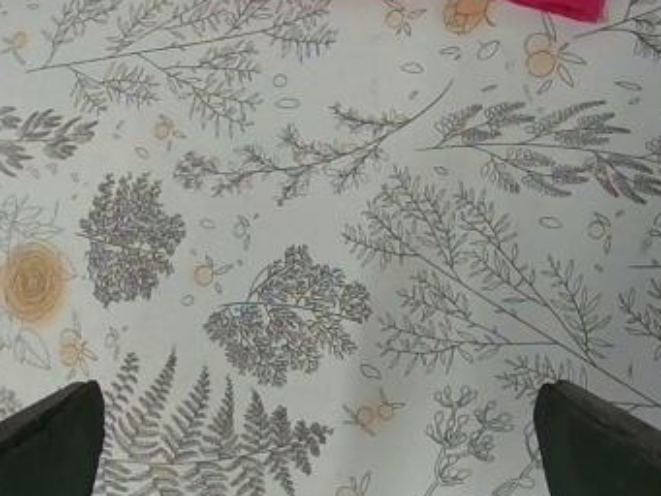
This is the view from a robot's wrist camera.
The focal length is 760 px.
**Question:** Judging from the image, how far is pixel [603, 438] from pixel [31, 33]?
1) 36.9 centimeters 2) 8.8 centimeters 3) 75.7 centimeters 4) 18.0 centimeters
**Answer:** 1)

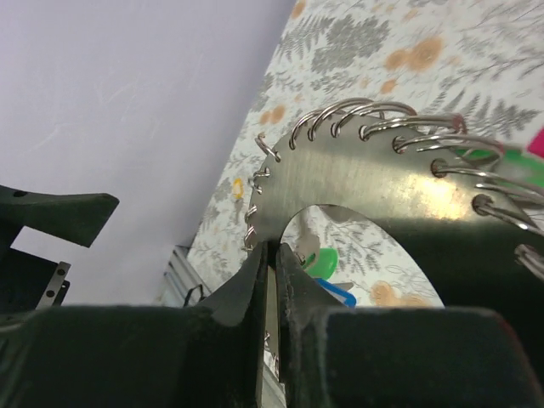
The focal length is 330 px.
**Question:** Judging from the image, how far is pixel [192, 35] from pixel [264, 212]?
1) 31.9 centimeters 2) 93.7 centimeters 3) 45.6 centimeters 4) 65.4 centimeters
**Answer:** 4)

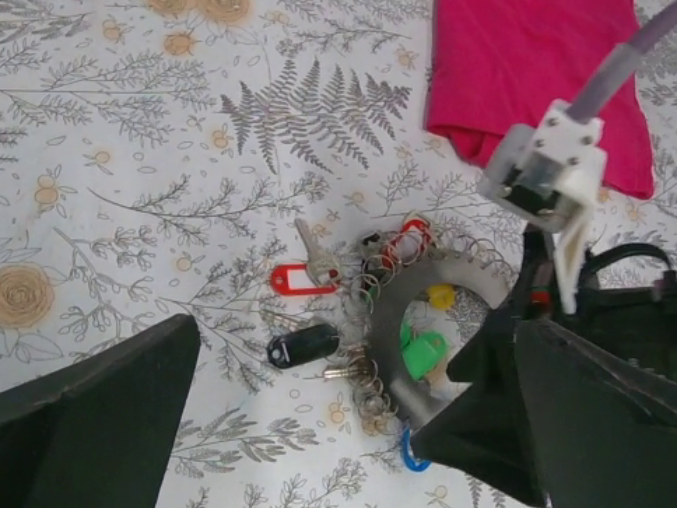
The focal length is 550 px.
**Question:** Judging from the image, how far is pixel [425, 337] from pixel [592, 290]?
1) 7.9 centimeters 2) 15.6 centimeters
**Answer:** 2)

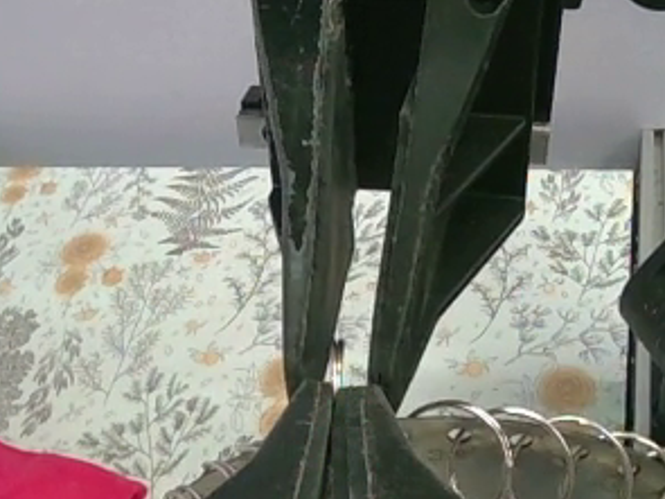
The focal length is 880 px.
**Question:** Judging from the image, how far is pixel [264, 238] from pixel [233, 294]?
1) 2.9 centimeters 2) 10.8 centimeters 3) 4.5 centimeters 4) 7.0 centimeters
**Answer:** 4)

